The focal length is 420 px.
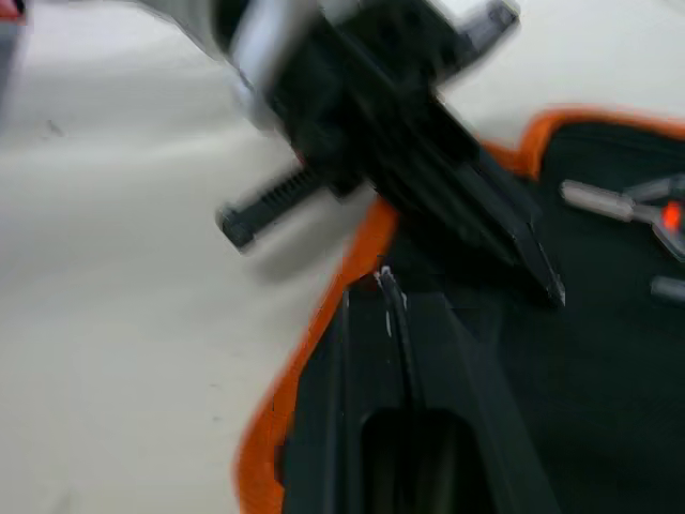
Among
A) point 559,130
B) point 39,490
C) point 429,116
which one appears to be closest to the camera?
point 39,490

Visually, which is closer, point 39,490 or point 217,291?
point 39,490

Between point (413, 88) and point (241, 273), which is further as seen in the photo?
point (241, 273)

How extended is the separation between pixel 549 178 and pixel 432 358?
0.135 meters

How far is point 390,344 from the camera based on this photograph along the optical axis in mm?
67

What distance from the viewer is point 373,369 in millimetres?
62

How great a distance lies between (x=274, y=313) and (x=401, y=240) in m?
0.049

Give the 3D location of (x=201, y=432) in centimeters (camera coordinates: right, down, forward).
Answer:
(-3.7, 4.7, 11.3)

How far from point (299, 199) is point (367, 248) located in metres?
0.028

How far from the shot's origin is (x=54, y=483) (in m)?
0.107

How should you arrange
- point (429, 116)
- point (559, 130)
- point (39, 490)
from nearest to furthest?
point (39, 490), point (429, 116), point (559, 130)

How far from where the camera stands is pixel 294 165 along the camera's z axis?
0.189 meters

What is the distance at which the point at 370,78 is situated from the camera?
0.116 m

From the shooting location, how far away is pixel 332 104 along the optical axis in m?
0.121

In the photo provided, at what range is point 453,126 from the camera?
0.443 feet

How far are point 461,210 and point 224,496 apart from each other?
0.102 m

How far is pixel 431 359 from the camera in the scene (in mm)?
64

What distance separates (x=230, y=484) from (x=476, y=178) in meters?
0.112

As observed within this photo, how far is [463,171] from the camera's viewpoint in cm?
13.4

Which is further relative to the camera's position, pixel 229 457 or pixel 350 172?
pixel 350 172

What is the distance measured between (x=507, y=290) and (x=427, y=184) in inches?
1.64

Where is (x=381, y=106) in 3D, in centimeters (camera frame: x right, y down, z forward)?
(1.1, -4.2, 11.8)

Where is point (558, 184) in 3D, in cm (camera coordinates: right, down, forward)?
(8.6, -2.8, 16.7)
